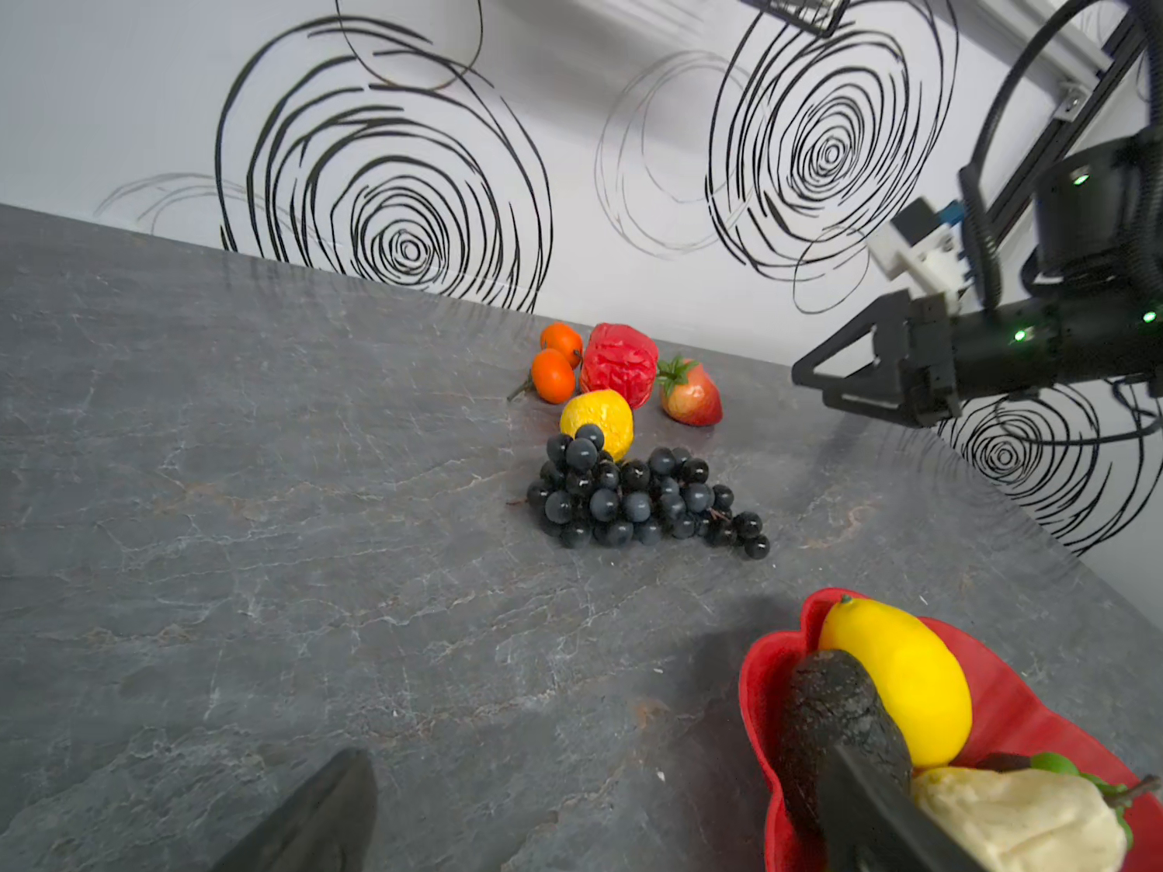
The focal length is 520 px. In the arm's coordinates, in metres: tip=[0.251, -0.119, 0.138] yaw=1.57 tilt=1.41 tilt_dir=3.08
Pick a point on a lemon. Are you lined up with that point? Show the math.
Lemon: pixel (911, 665)
Spot straight below the gripper: below the image
Error right in the image ≈ 0.187 m
Error up in the image ≈ 0.104 m
Image right, in the arm's axes = (cos(yaw), sin(yaw)) = (cos(1.57), sin(1.57)) = (0.001, 1.000)
Image up, in the arm's axes = (-sin(yaw), cos(yaw)) = (-1.000, 0.001)
Move = error right × image right + error up × image up = 0.187 × (0.001, 1.000) + 0.104 × (-1.000, 0.001) = (-0.104, 0.187) m
Target = tip + move = (0.251, -0.119) + (-0.104, 0.187) = (0.147, 0.068) m
Distance to move = √((-0.104)² + 0.187²) = 0.214 m
Lined up (within 0.02 m)? 0.214 ≥ 0.02, so no
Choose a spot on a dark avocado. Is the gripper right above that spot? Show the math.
Dark avocado: pixel (834, 713)
Spot straight below the gripper: below the image
Error right in the image ≈ 0.135 m
Error up in the image ≈ 0.075 m
Image right, in the arm's axes = (cos(yaw), sin(yaw)) = (cos(1.57), sin(1.57)) = (0.001, 1.000)
Image up, in the arm's axes = (-sin(yaw), cos(yaw)) = (-1.000, 0.001)
Move = error right × image right + error up × image up = 0.135 × (0.001, 1.000) + 0.075 × (-1.000, 0.001) = (-0.075, 0.135) m
Target = tip + move = (0.251, -0.119) + (-0.075, 0.135) = (0.176, 0.016) m
Distance to move = √((-0.075)² + 0.135²) = 0.154 m
Lined up (within 0.02 m)? 0.154 ≥ 0.02, so no
